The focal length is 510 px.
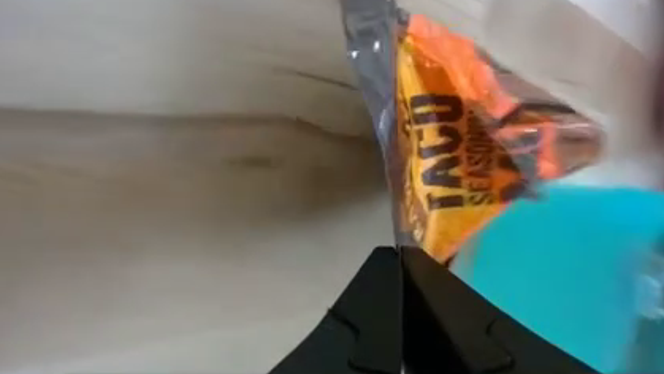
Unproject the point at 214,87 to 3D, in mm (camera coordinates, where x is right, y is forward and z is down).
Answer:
(-27, 121, -23)

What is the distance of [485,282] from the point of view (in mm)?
206

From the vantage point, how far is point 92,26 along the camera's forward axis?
10.1cm

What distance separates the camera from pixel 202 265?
0.425 ft

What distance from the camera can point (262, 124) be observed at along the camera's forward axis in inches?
5.23

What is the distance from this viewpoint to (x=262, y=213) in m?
0.139

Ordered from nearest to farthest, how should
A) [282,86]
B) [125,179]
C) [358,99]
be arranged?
[125,179] → [282,86] → [358,99]

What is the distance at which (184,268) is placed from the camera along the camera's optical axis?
12.6cm

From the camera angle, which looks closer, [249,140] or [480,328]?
[480,328]

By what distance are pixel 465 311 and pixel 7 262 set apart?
0.279 feet

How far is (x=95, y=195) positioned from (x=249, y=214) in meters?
0.040

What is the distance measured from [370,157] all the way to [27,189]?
9.6cm

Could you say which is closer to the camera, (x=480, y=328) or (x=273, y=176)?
(x=480, y=328)

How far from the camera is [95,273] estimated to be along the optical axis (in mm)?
112

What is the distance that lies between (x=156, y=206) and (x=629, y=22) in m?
0.302

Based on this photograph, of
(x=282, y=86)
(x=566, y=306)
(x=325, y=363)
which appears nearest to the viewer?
(x=325, y=363)

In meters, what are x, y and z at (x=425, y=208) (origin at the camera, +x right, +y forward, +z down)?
(0.023, 0.124, 0.005)

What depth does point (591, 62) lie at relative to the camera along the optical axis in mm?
272

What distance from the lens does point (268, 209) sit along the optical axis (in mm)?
141

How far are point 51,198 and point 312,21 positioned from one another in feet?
0.252

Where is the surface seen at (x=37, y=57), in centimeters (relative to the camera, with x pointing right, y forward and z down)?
(-5.4, 9.5, -2.4)

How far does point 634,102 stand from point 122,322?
33.7 cm

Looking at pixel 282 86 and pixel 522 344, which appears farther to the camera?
pixel 282 86
